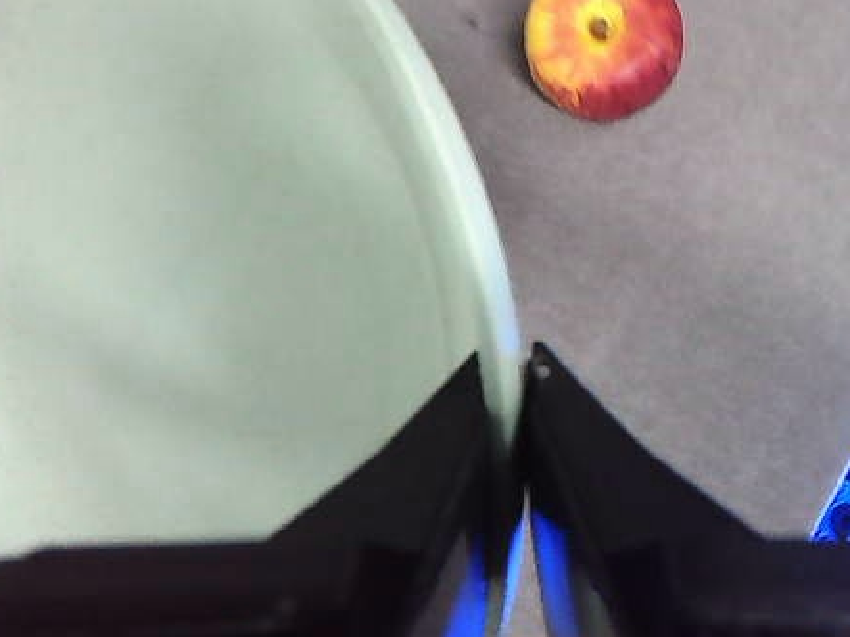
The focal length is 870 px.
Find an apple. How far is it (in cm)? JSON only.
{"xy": [605, 27], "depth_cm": 37.5}
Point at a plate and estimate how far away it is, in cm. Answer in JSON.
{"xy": [196, 252], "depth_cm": 18.1}
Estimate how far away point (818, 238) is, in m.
0.398
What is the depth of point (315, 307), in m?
0.164
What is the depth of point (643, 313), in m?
0.399
